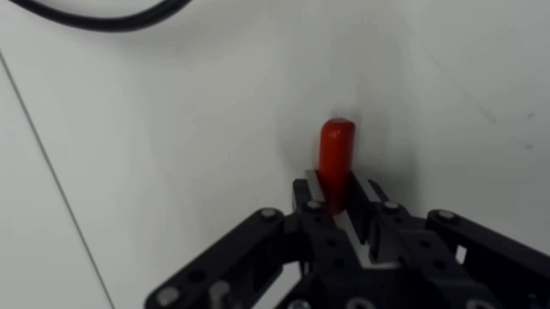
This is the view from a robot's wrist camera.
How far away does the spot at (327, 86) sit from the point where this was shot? 6.8 inches.
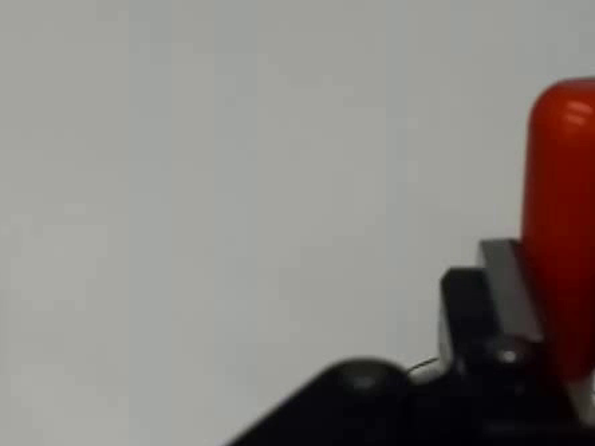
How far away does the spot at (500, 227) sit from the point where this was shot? 15.1 inches.
